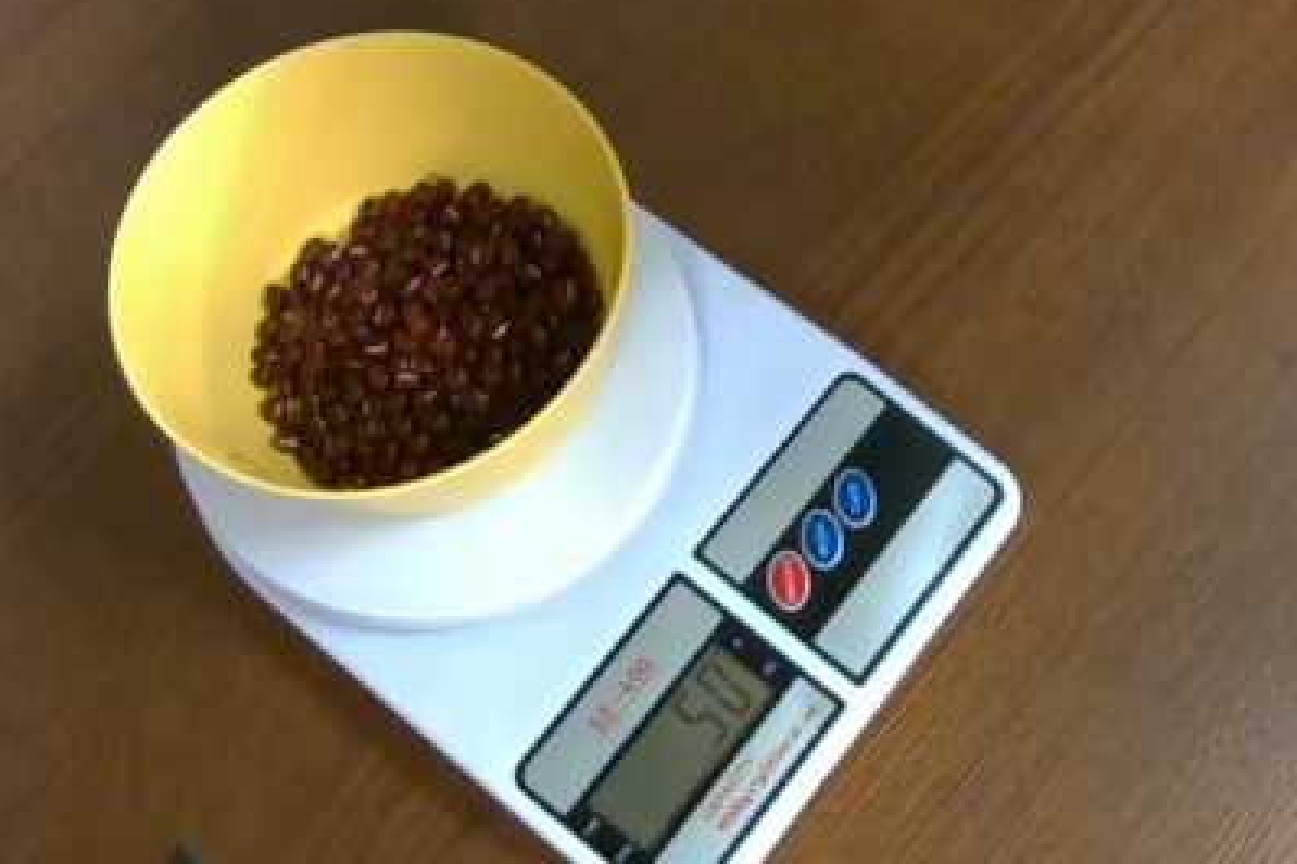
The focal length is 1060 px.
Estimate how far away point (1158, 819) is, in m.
0.277
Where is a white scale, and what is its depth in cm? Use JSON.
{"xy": [640, 630], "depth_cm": 27.4}
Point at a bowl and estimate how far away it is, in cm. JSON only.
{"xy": [366, 112], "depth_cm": 26.6}
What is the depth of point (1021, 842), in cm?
27.7
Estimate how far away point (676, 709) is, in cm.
27.1
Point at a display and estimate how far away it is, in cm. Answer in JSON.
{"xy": [705, 715], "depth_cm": 27.1}
